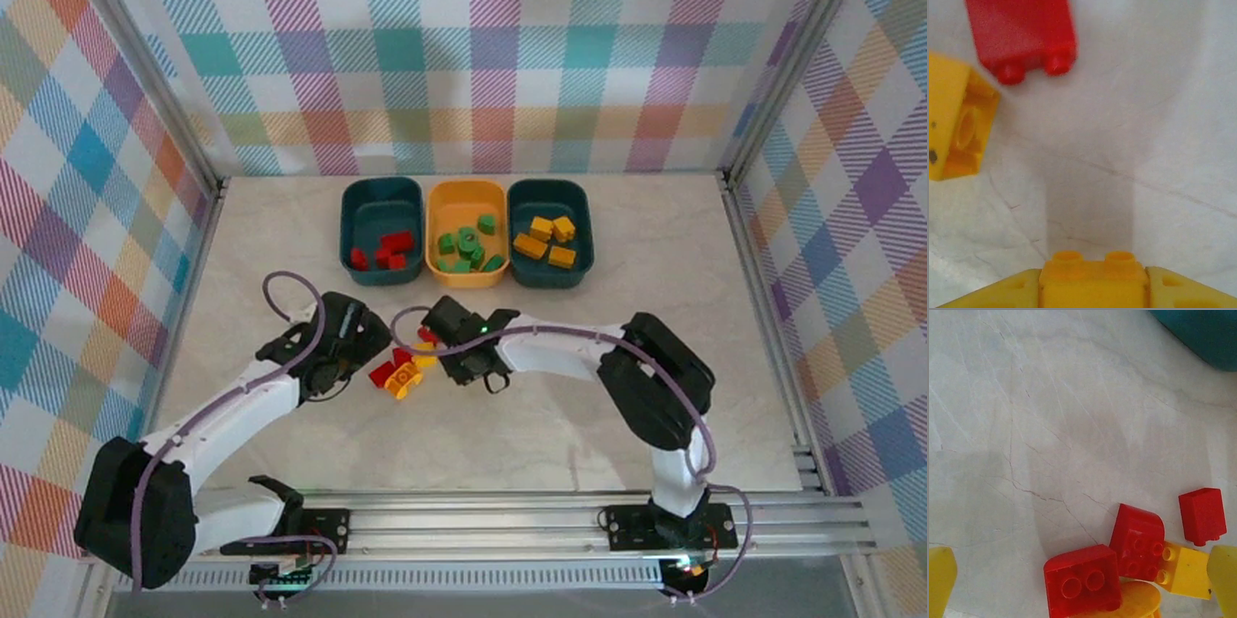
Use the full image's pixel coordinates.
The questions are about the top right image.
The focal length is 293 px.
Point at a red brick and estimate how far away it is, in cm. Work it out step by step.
Location: (1021, 29)
Edge pixels: (973, 40), (1076, 40)
Apparent size = 1076 - 973 = 103 px
Real size ~ 3.2 cm
Depth = focal length * real size / apparent size = 293 * 3.2 / 103 = 9.1 cm
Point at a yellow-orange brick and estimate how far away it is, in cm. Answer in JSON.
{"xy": [1092, 282], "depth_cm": 7.9}
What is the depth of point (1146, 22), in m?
0.106
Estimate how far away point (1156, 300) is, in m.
0.073
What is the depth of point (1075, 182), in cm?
10.8
